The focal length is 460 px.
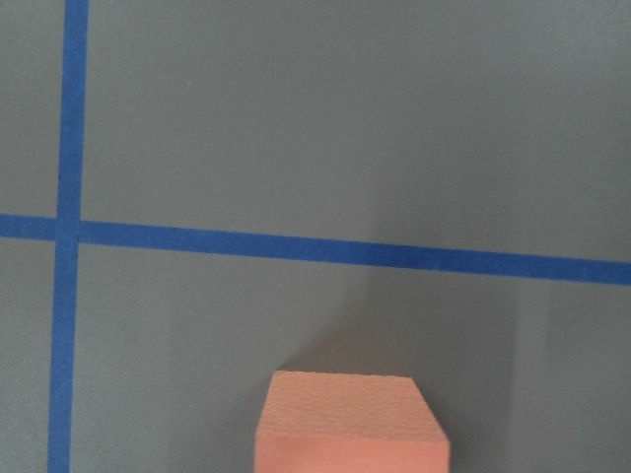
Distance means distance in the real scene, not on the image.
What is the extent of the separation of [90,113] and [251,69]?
7.2 centimetres

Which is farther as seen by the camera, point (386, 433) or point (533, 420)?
point (533, 420)

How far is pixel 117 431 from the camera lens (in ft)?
0.668

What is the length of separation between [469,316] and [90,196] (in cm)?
17.2

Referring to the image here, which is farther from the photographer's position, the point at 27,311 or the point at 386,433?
the point at 27,311

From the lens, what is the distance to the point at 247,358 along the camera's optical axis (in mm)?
201

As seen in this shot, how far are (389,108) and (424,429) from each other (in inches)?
4.93

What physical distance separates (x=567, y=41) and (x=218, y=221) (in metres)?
0.166

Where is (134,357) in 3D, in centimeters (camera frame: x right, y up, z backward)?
(-8.0, -5.2, -20.1)

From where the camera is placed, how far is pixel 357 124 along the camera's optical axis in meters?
0.194

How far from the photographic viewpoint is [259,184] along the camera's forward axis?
0.196m

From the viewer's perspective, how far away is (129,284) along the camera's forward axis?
199 millimetres

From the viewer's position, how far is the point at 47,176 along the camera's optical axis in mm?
197

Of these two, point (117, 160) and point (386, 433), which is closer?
point (386, 433)

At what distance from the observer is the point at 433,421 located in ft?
0.512

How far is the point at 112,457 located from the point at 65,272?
8.6 centimetres

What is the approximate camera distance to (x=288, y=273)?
0.198 metres

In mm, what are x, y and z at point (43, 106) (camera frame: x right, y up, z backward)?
(-116, 56, -195)

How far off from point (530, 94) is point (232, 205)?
0.135m

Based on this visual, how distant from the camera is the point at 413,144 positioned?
19.4 centimetres

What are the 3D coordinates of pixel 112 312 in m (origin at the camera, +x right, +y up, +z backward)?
(-0.089, -0.033, -0.200)
